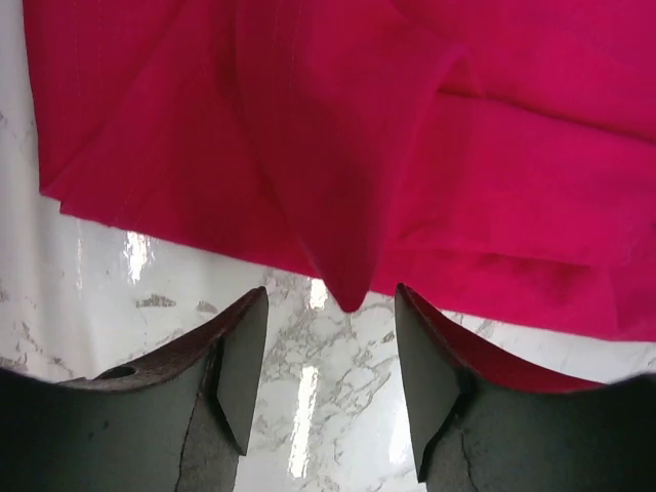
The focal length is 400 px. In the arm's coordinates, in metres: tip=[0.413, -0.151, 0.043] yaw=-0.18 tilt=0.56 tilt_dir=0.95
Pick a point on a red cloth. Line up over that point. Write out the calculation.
Red cloth: pixel (454, 149)
Spot straight below the gripper: (314, 269)
Error right in the picture ≈ 0.061 m
Error up in the picture ≈ 0.048 m
Picture right, in the arm's axes = (cos(yaw), sin(yaw)) = (cos(-0.18), sin(-0.18)) = (0.984, -0.179)
Picture up, in the arm's axes = (-sin(yaw), cos(yaw)) = (0.179, 0.984)
Move = error right · picture right + error up · picture up = 0.061 · (0.984, -0.179) + 0.048 · (0.179, 0.984) = (0.069, 0.036) m
Goal = tip + move = (0.413, -0.151) + (0.069, 0.036) = (0.482, -0.115) m
Distance to move = √(0.069² + 0.036²) = 0.078 m
Lined up to begin with (within 0.02 m)? 0.078 ≥ 0.02, so no
